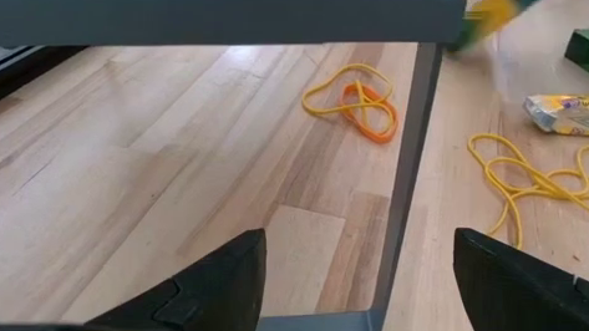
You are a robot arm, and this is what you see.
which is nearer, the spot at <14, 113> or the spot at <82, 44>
spot at <82, 44>
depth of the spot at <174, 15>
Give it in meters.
0.083
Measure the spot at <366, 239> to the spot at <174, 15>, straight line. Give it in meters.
0.171
